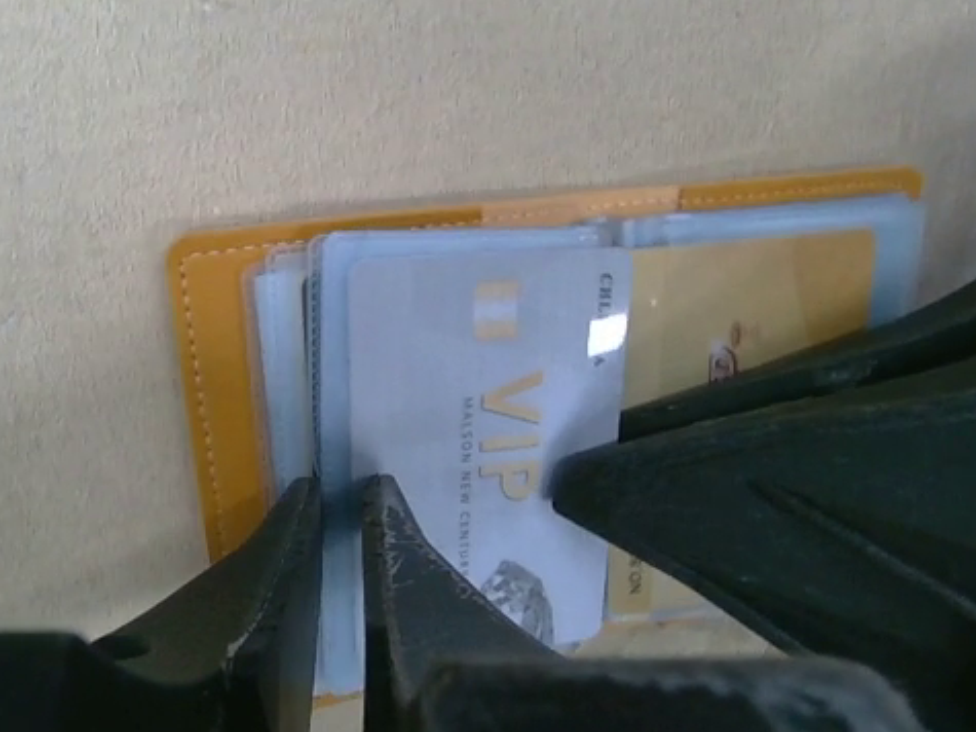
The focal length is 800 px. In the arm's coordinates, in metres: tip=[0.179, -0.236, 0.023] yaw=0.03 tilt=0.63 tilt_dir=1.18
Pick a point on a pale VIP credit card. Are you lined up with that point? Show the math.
Pale VIP credit card: at (490, 352)
Spot straight below the gripper: (328, 469)
Gap right in the image: about 0.028 m
Gap up in the image: about 0.025 m
Image right, in the arm's axes = (cos(yaw), sin(yaw)) = (cos(0.03), sin(0.03)) = (1.000, 0.030)
Image up, in the arm's axes = (-sin(yaw), cos(yaw)) = (-0.030, 1.000)
Move = gap right * image right + gap up * image up = 0.028 * (1.000, 0.030) + 0.025 * (-0.030, 1.000) = (0.027, 0.026) m
Target = tip + move = (0.179, -0.236) + (0.027, 0.026) = (0.206, -0.210) m
Length of the move = sqrt(0.027^2 + 0.026^2) = 0.037 m
Lined up (within 0.02 m)? 0.037 >= 0.02, so no
